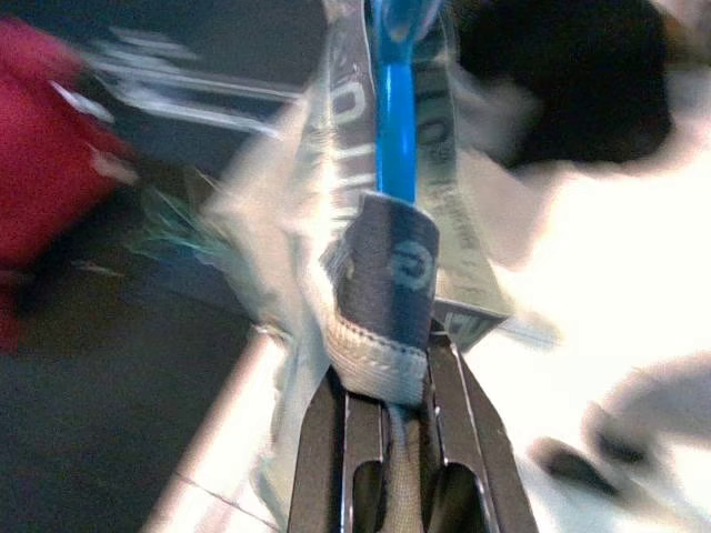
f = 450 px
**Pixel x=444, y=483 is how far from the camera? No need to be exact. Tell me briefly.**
Looking through the camera, pixel x=444, y=483 is about 7 cm away.

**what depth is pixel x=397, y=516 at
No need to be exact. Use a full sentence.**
Relative to the camera, pixel x=397, y=516 sits at a depth of 7 cm.

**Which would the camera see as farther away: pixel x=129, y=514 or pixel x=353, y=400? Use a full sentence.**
In terms of distance to the camera, between pixel x=129, y=514 and pixel x=353, y=400 the larger belongs to pixel x=129, y=514.

